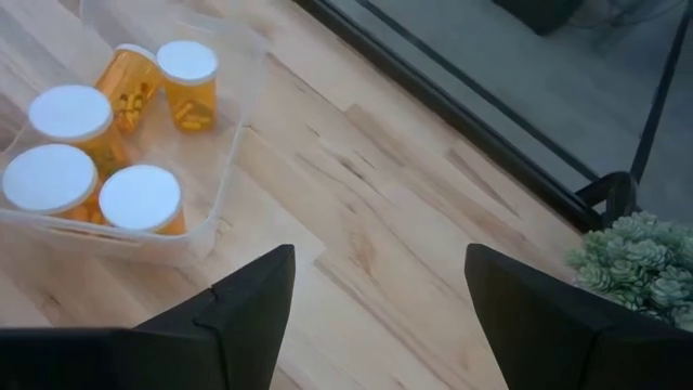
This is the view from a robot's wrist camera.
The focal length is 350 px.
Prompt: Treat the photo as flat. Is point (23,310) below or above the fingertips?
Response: below

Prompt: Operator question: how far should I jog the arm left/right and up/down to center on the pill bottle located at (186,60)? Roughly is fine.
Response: 14 cm to the left / 6 cm up

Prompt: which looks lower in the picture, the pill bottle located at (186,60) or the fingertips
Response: the fingertips

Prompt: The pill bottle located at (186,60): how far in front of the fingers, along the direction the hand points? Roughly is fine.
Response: 20 cm

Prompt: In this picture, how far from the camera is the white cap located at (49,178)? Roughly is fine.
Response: 21 cm

